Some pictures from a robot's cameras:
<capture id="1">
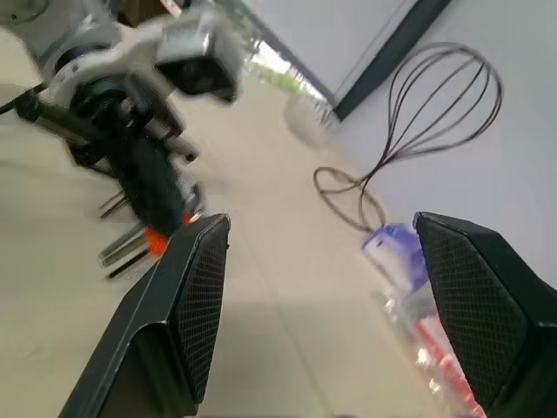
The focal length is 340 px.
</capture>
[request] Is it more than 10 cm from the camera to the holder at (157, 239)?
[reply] yes
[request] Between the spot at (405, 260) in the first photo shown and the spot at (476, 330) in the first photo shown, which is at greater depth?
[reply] the spot at (405, 260) in the first photo shown
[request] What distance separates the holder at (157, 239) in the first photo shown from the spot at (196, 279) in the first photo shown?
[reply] approx. 14.8 cm
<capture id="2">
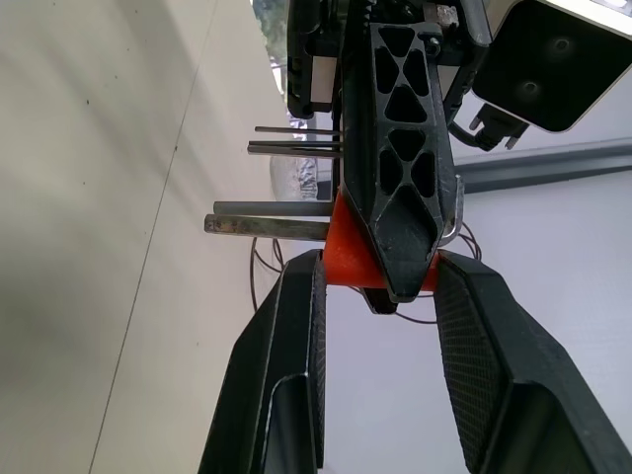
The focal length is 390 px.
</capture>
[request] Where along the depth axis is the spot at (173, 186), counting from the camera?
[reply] approx. 33.1 cm
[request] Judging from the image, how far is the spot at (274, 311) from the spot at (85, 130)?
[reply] approx. 22.6 cm
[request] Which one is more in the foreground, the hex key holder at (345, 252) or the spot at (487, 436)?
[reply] the spot at (487, 436)
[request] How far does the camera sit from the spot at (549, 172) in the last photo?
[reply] approx. 84.0 cm
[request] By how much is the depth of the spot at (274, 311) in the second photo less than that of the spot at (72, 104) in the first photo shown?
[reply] 13.9 cm
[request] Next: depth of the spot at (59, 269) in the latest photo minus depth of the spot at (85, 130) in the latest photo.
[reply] approx. -3.2 cm
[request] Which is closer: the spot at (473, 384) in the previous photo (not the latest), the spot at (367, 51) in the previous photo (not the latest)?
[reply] the spot at (473, 384) in the previous photo (not the latest)
